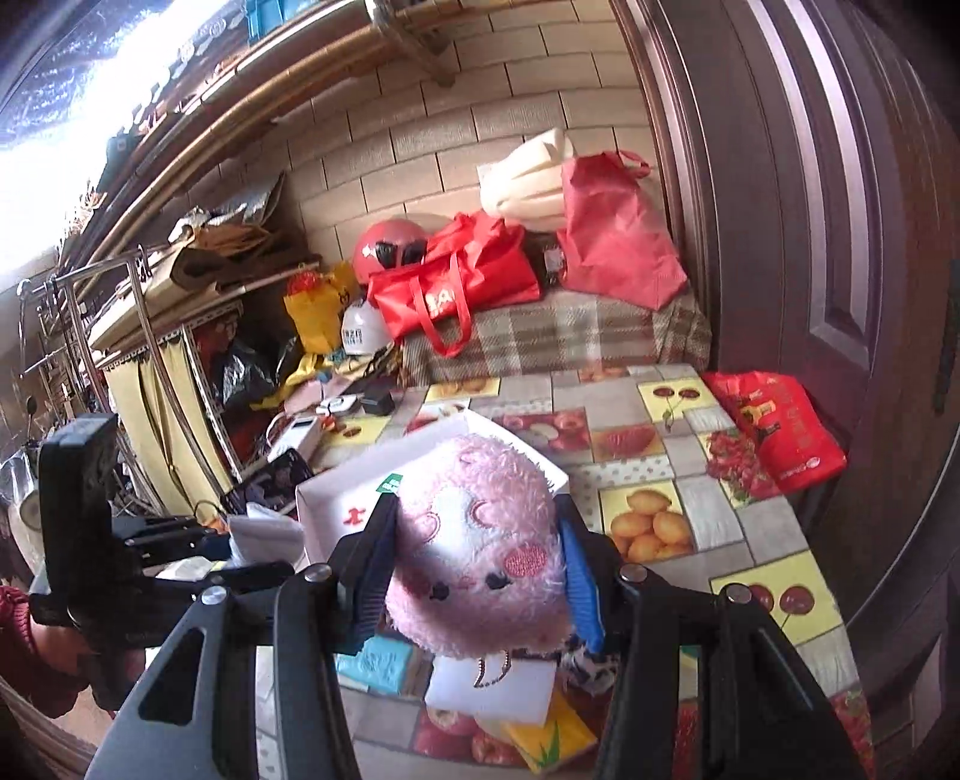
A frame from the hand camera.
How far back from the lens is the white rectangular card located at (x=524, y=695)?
about 0.20 meters
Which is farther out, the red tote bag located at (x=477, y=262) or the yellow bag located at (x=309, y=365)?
the yellow bag
